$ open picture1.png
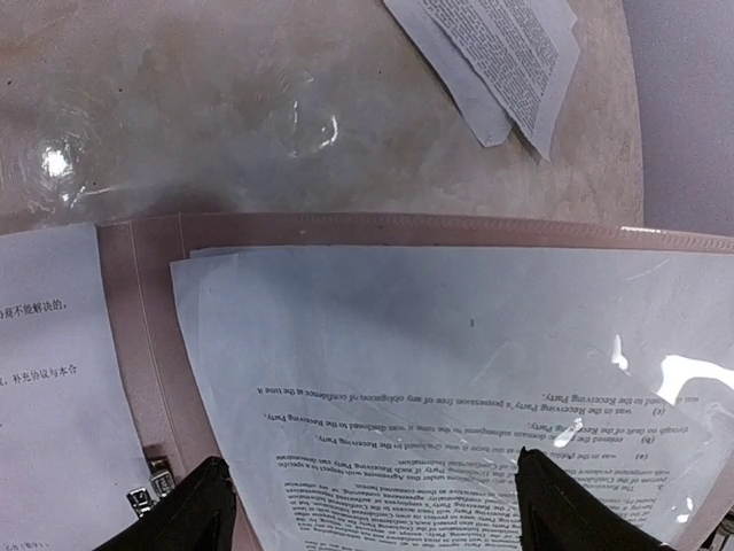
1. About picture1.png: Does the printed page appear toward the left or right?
right
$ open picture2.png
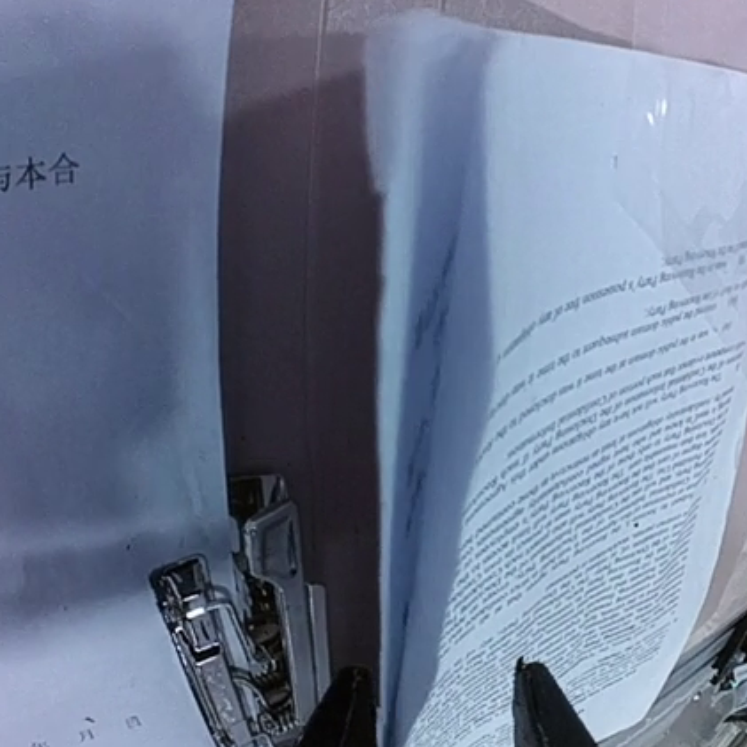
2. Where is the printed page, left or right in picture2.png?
left
